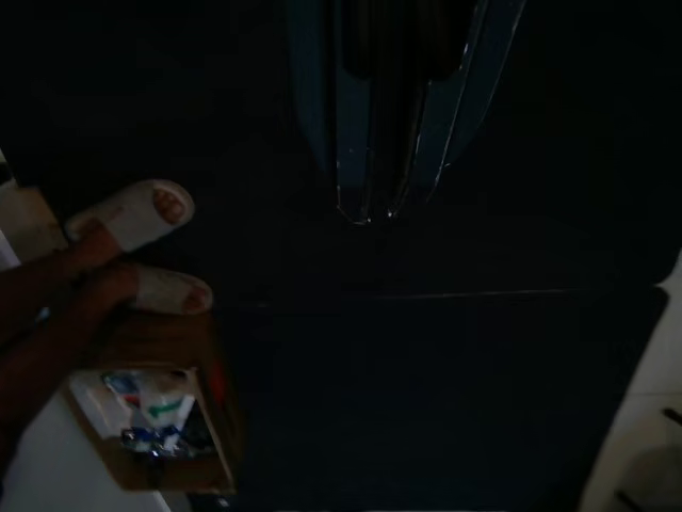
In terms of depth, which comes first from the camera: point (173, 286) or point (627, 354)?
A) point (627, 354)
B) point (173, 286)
B
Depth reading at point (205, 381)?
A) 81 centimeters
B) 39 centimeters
A
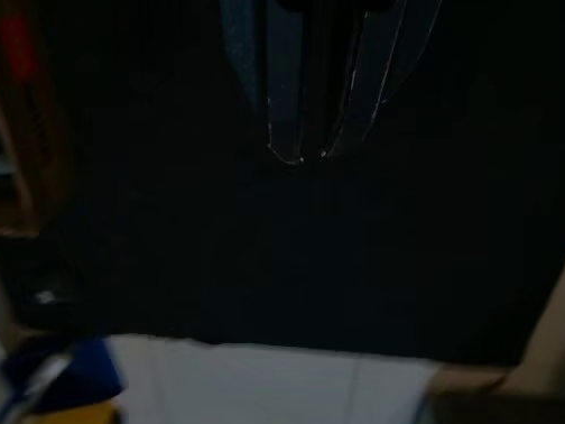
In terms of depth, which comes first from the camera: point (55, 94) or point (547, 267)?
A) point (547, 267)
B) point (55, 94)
B
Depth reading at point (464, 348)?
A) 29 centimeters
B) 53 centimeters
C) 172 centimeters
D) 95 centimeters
D
